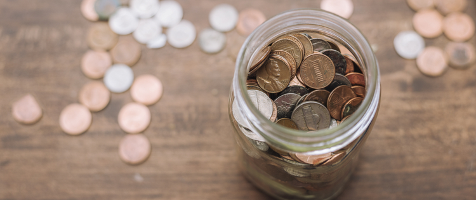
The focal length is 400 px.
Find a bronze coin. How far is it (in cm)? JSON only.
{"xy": [317, 71], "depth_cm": 19.1}
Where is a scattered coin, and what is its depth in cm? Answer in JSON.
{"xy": [26, 110], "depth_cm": 27.2}
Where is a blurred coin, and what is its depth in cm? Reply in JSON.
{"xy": [75, 119], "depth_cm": 26.7}
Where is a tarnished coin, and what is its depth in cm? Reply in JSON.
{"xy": [311, 116], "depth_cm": 18.7}
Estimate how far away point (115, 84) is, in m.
0.269
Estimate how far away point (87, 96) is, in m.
0.270
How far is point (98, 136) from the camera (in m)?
0.266
